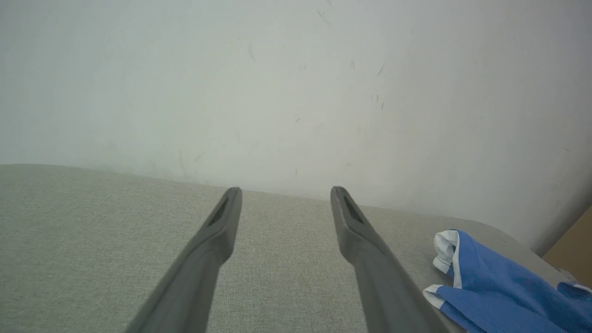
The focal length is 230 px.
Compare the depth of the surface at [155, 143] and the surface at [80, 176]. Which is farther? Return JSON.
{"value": "surface at [155, 143]"}
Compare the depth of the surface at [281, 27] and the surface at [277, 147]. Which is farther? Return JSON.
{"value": "surface at [277, 147]"}
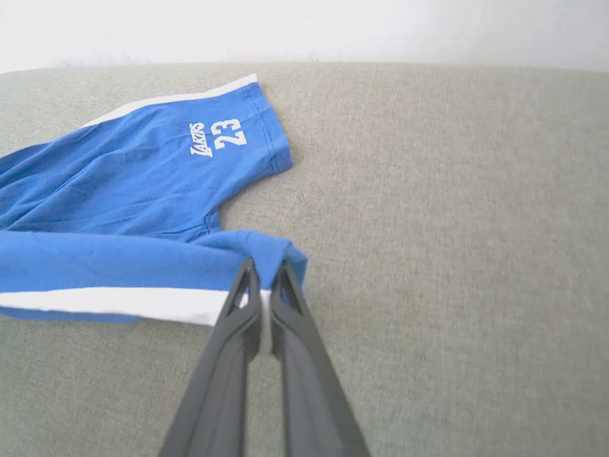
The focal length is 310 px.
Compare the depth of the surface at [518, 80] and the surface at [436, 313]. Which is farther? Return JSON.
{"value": "surface at [518, 80]"}
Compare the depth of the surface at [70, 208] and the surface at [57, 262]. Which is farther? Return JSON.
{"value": "surface at [70, 208]"}
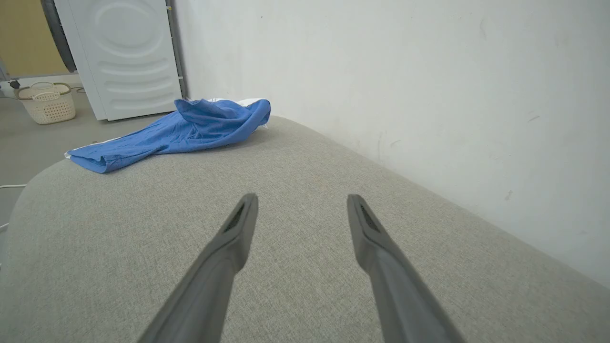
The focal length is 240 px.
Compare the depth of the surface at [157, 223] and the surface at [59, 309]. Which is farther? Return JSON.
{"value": "surface at [157, 223]"}
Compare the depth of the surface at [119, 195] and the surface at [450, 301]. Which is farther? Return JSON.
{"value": "surface at [119, 195]"}
